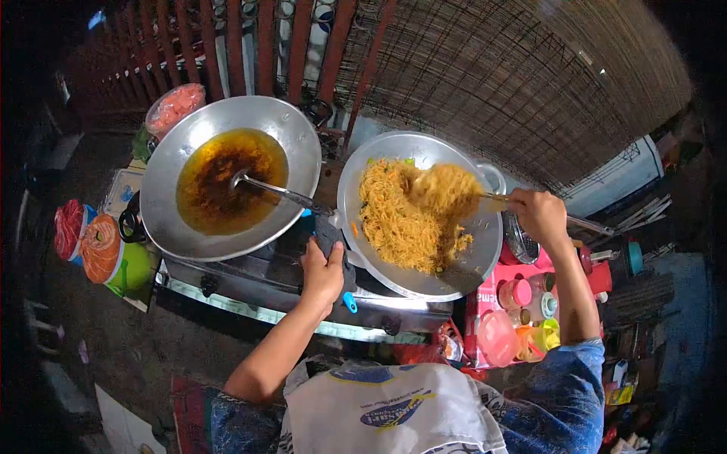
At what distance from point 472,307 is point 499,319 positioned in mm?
103

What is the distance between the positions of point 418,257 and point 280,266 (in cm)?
28.7

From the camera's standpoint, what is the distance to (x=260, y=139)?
0.465 metres

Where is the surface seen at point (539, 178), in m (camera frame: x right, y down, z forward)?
(1.219, -0.415, 1.337)

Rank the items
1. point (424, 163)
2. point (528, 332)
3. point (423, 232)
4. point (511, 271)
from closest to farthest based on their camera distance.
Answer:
point (423, 232)
point (424, 163)
point (528, 332)
point (511, 271)

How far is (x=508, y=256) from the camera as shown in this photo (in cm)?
74.3

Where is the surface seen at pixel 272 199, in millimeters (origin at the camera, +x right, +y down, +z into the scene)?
(-193, -69, 416)

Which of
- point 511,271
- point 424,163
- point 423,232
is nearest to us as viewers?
point 423,232

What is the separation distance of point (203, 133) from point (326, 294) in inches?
18.68

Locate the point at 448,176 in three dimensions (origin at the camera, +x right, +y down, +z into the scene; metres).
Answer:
(0.140, -0.109, 0.401)

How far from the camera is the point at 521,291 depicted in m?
0.614

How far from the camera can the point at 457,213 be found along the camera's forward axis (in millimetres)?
424

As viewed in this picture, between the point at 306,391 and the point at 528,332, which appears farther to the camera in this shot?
the point at 528,332

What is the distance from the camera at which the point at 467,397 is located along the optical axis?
0.667 ft

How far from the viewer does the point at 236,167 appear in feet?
1.430

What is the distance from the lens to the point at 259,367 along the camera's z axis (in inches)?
9.74

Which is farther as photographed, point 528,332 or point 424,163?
point 528,332

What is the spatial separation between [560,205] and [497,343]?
1.682ft

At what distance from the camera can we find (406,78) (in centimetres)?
98.3

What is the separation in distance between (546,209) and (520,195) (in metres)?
0.053

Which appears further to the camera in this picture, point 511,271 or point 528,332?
point 511,271

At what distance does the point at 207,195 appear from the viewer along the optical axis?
0.392m

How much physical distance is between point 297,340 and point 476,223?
0.459 m
